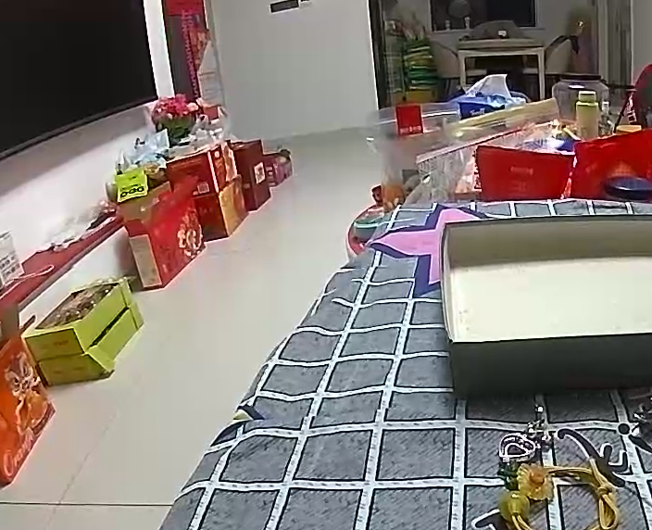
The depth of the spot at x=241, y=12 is 4762 millimeters.
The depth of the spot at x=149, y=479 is 1181 millimeters.
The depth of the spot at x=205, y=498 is 271 millimeters.
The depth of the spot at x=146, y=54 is 2909 millimeters.
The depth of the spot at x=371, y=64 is 4814 millimeters.
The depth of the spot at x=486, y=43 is 5555 millimeters.
